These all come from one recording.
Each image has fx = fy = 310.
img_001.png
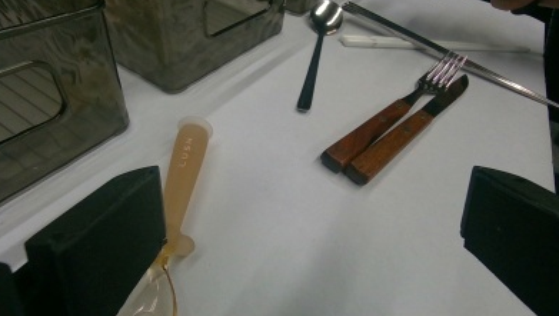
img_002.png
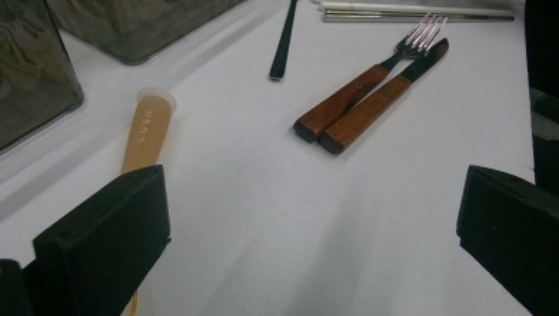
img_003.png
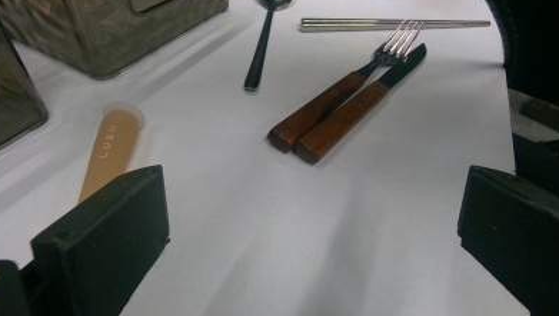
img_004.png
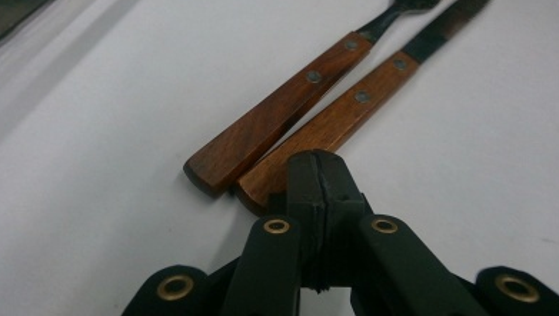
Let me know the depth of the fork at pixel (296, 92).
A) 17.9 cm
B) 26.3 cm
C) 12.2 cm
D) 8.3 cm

C) 12.2 cm

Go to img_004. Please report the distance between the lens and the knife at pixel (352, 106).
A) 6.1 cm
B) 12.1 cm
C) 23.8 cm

B) 12.1 cm

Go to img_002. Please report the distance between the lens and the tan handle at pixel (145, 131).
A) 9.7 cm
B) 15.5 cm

B) 15.5 cm

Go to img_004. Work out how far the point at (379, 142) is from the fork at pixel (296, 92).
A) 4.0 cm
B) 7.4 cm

A) 4.0 cm

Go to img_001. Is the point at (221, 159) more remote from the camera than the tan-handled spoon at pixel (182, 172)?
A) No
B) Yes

B) Yes

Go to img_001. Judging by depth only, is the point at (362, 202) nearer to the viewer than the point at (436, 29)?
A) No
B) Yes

B) Yes

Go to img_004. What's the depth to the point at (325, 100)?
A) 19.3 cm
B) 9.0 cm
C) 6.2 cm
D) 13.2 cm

D) 13.2 cm

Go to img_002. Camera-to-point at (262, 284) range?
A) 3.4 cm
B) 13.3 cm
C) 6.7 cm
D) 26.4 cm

B) 13.3 cm

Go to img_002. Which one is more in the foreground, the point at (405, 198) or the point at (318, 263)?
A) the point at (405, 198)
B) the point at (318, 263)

B) the point at (318, 263)

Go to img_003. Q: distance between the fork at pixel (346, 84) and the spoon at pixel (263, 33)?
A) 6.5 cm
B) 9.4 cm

B) 9.4 cm

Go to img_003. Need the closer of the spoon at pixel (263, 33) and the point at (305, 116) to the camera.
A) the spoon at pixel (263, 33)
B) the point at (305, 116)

B) the point at (305, 116)

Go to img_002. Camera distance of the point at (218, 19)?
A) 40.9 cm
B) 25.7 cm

B) 25.7 cm

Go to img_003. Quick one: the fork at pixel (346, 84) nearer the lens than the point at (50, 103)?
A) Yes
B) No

B) No

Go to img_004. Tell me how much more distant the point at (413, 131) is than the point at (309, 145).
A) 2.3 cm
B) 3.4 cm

B) 3.4 cm

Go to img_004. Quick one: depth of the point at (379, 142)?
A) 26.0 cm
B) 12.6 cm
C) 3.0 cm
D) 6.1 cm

B) 12.6 cm

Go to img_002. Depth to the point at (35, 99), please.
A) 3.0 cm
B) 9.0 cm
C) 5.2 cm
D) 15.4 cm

D) 15.4 cm

